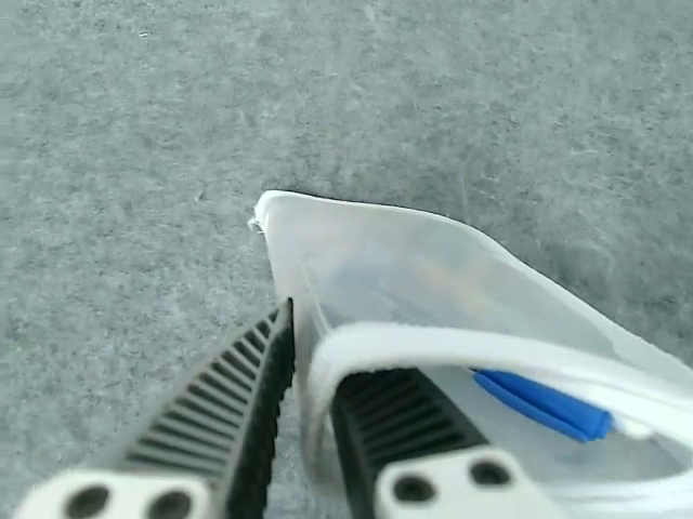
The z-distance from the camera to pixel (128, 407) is 25.7 centimeters.
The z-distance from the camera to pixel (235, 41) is 31.4 centimeters.
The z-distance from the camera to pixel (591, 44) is 32.5 centimeters.
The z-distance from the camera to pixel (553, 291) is 28.3 centimeters.
